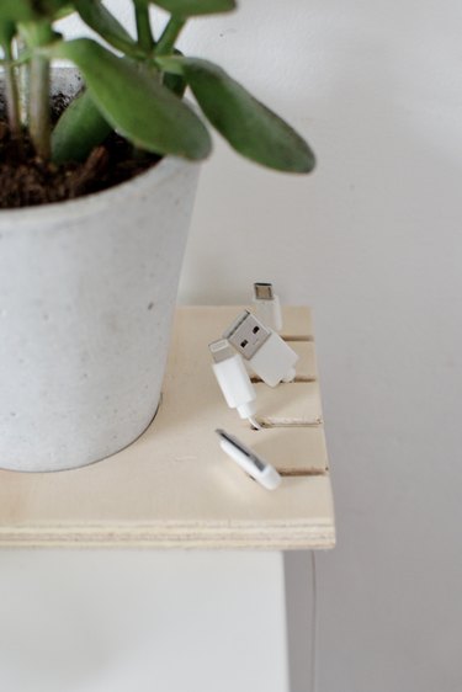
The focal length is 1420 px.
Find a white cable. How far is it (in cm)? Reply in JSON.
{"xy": [234, 381], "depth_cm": 47.1}
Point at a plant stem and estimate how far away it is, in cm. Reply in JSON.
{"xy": [40, 86], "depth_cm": 40.9}
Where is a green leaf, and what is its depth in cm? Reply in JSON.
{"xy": [137, 102], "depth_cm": 37.3}
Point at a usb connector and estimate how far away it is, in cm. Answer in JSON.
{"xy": [261, 349], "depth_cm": 48.8}
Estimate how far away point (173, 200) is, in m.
0.403
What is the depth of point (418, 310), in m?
0.563
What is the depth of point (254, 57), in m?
0.497
